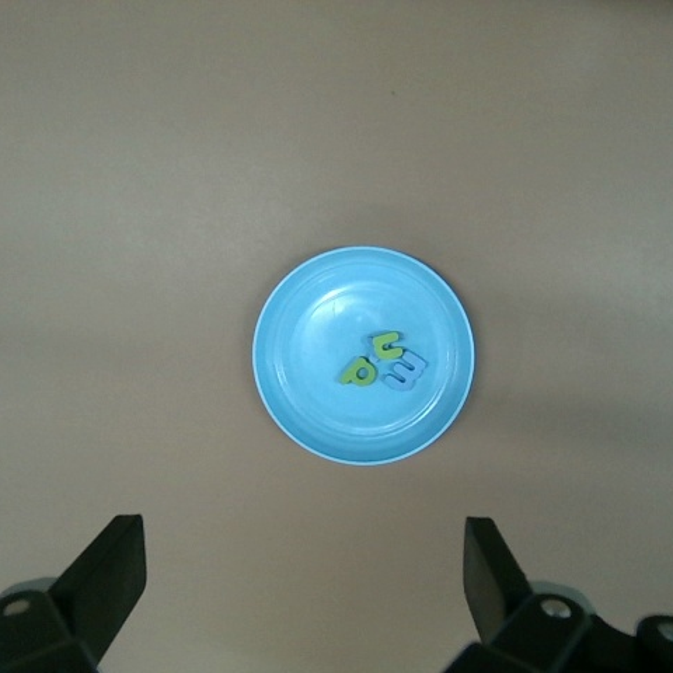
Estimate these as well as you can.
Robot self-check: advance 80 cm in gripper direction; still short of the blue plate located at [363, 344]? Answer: No
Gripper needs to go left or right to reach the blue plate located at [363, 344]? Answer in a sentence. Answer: With the gripper as reference, the blue plate located at [363, 344] sits to the right.
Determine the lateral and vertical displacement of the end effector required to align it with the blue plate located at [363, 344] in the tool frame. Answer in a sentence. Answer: In the tool frame, pointing the fingers straight at the blue plate located at [363, 344] calls for a shift of 3.3 cm right and 3.1 cm up.
